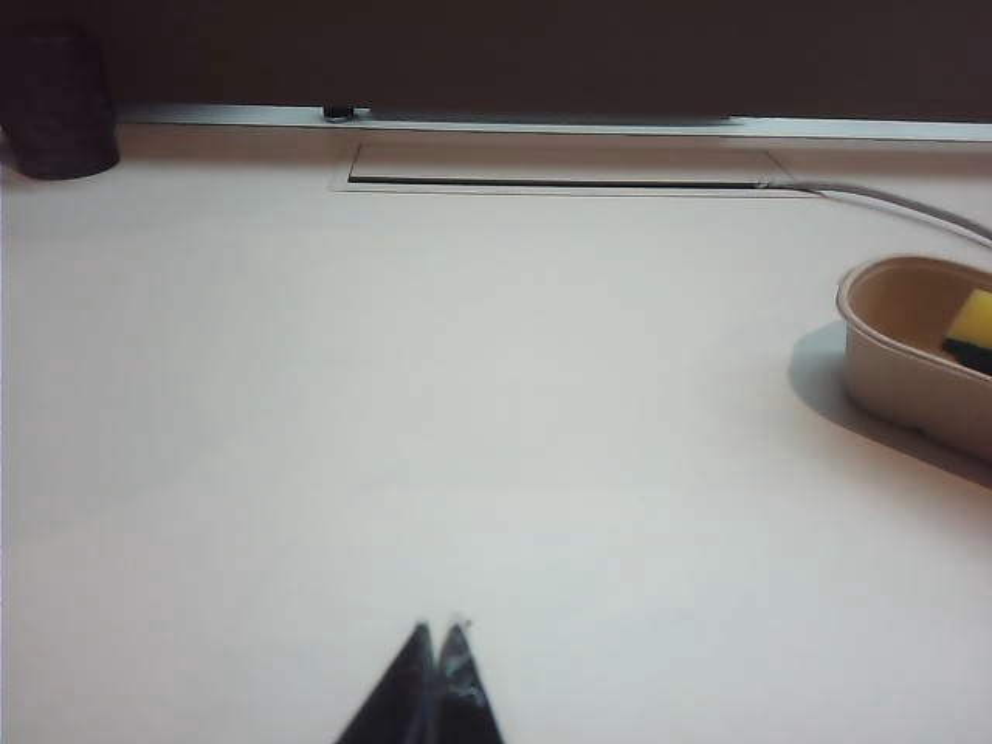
What's the remaining forward stroke to the lunch box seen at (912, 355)? Tell me briefly.
Estimated 20.4 cm.
How far left/right must the TCP travel to sit in line with the lunch box? Tell me briefly.
17.9 cm to the right.
